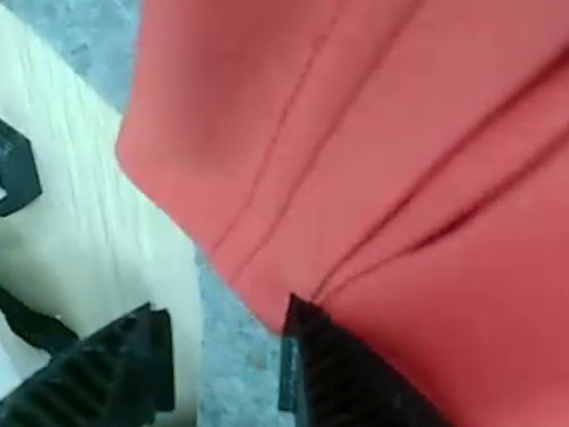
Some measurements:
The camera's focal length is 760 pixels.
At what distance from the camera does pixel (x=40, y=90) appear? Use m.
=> 0.136 m.
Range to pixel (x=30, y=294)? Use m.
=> 0.172 m.
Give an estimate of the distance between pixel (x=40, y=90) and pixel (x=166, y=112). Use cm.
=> 3.2 cm.
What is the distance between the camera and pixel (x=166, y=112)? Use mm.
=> 118 mm.
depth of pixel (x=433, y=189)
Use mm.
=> 108 mm.
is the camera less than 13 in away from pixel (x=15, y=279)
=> Yes.
